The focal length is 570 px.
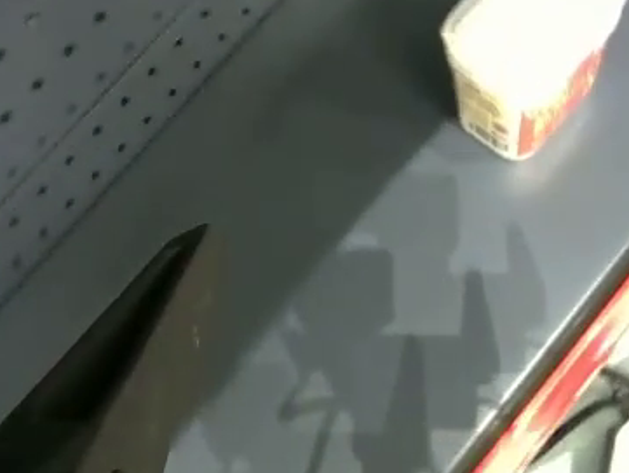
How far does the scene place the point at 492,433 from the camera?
29.3 centimetres

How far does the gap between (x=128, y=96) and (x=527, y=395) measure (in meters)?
0.291

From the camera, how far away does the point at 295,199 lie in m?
0.368

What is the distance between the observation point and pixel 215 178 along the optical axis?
1.280 ft

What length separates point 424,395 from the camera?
309 mm

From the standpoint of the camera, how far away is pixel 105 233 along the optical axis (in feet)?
1.323

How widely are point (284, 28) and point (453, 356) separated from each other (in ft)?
0.819

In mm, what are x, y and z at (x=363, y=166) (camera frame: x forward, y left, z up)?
(359, -31, 42)

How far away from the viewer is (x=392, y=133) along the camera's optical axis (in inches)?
14.12

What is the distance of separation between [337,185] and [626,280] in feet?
0.583

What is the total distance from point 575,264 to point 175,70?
270 mm

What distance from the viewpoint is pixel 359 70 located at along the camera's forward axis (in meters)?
0.380

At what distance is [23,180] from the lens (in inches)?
13.92

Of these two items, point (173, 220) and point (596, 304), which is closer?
point (596, 304)

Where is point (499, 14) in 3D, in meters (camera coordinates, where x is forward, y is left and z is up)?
(0.270, -0.088, 0.105)

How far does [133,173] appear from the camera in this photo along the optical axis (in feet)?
1.340

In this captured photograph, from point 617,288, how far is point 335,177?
0.179 meters

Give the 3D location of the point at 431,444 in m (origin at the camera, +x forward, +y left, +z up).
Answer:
(0.301, -0.063, -0.114)

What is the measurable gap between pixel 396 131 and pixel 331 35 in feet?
0.286
